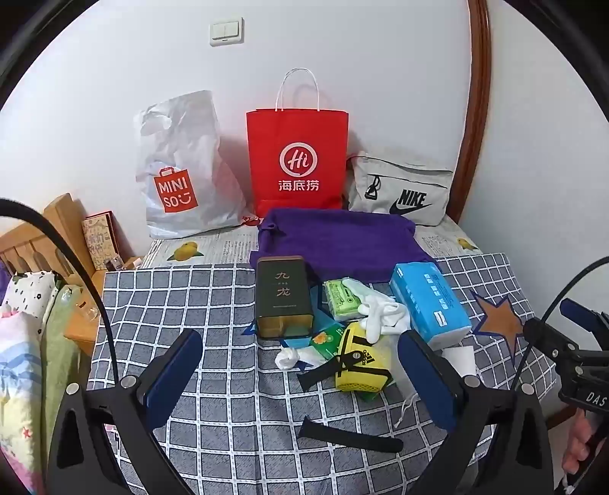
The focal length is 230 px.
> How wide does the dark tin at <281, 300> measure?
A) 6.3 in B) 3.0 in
B
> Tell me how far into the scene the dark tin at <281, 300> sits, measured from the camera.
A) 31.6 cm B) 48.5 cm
A
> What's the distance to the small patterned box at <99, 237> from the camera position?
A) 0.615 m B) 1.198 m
A
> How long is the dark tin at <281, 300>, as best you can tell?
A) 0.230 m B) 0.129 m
B
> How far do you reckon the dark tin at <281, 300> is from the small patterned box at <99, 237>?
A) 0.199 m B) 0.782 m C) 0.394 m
B
